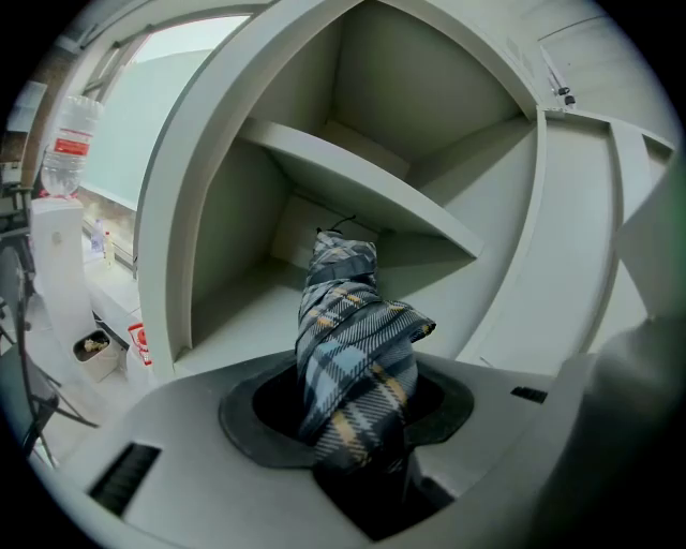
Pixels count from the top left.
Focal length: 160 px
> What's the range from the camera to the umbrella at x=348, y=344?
about 7.2 cm
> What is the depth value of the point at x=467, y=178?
about 20.8 cm
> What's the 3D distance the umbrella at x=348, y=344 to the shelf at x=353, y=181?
about 12.2 cm
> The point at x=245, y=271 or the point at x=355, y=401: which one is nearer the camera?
the point at x=355, y=401
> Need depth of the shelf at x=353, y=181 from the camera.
about 12.4 cm
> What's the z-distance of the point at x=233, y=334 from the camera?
about 16.3 cm
